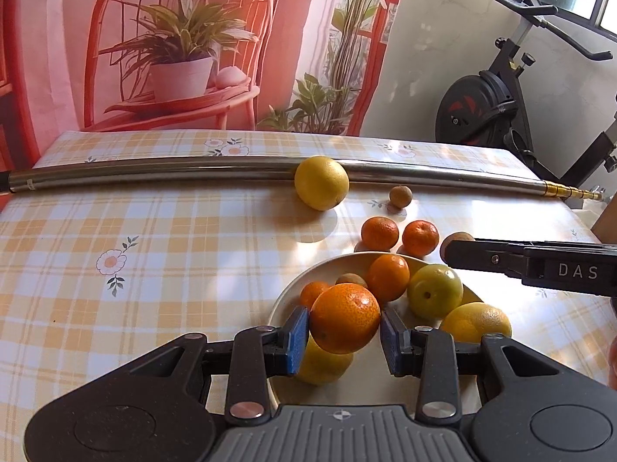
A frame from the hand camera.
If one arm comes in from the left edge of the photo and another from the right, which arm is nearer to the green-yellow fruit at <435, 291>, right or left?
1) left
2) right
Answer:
2
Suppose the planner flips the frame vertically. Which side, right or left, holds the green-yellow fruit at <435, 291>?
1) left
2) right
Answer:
2
